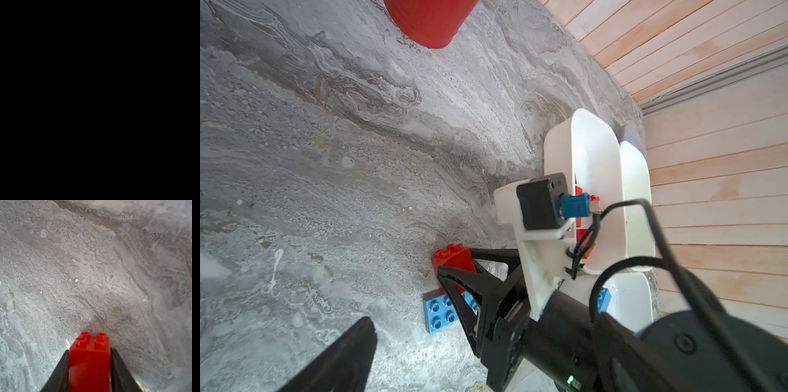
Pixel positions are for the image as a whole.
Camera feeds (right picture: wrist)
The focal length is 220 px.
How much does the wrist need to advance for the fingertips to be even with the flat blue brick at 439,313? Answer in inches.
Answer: Looks like 3.9 in.
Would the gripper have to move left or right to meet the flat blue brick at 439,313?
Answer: Left.
